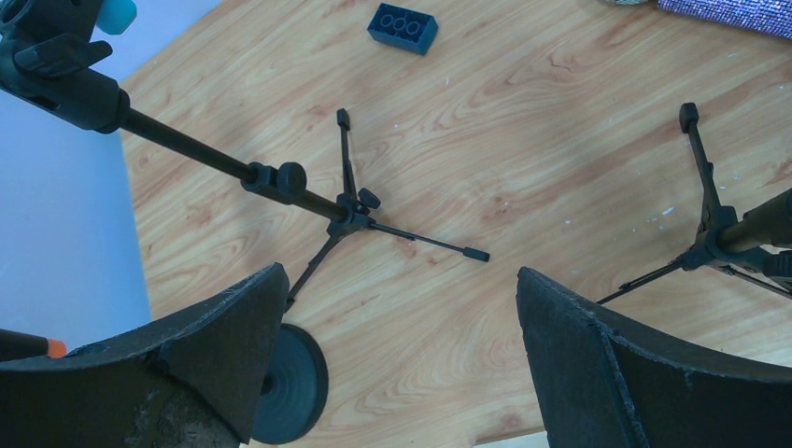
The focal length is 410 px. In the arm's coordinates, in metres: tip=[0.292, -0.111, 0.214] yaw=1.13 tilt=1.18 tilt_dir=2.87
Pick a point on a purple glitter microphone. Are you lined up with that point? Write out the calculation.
Purple glitter microphone: at (773, 22)
Where the gripper would land, going straight down: (497, 307)
Error right in the image ≈ 0.206 m
Error up in the image ≈ 0.189 m
Image right, in the arm's axes = (cos(yaw), sin(yaw)) = (cos(1.13), sin(1.13)) = (0.427, 0.904)
Image up, in the arm's axes = (-sin(yaw), cos(yaw)) = (-0.904, 0.427)
Move = error right × image right + error up × image up = 0.206 × (0.427, 0.904) + 0.189 × (-0.904, 0.427) = (-0.083, 0.267) m
Target = tip + move = (0.292, -0.111) + (-0.083, 0.267) = (0.209, 0.156) m
Distance to move = √((-0.083)² + 0.267²) = 0.280 m
Lined up (within 0.02 m)? 0.280 ≥ 0.02, so no
